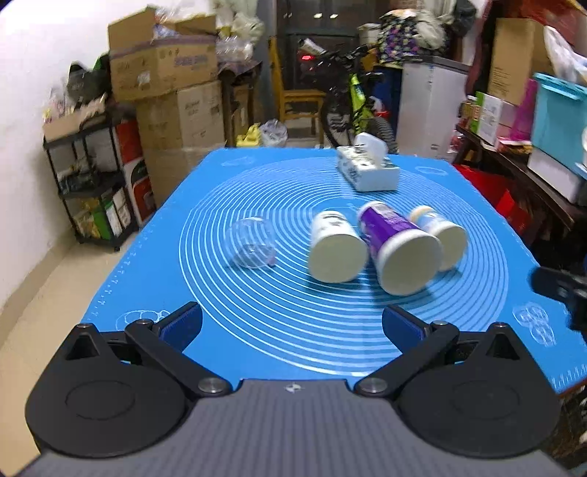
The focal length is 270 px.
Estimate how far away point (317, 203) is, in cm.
47.2
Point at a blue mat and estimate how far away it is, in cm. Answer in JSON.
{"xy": [257, 330], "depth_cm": 26.5}
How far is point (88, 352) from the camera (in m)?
0.070
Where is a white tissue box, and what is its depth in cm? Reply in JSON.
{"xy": [369, 171], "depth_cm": 48.3}
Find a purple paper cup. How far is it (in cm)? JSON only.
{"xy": [400, 253], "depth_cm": 26.7}
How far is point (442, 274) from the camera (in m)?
0.325
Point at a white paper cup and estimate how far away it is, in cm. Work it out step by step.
Location: (336, 248)
Edge pixels: (310, 244), (367, 250)
Size in pixels = sqrt((367 - 310)^2 + (250 - 244)^2) = 57 px
Actual size: about 6.4 cm
Distance = focal length * actual size / size in pixels = 270 * 6.4 / 57 = 30.3 cm
